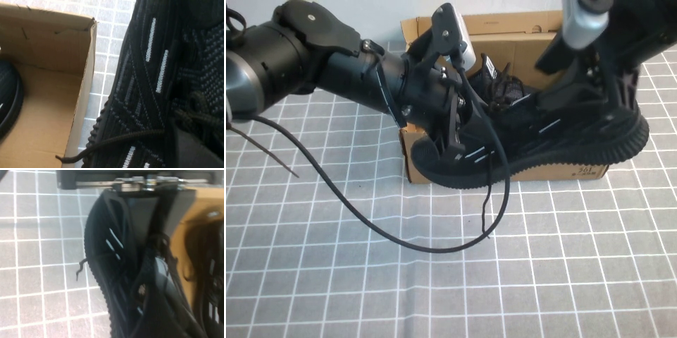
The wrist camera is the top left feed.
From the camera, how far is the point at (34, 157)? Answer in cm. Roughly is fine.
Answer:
about 30 cm
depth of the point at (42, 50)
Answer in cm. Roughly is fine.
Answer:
about 34 cm
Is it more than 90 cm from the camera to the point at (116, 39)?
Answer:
no
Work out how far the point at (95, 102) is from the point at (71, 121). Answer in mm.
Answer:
about 52 mm
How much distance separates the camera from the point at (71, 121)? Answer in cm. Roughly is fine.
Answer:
about 33 cm
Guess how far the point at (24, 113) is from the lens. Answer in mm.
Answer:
about 333 mm
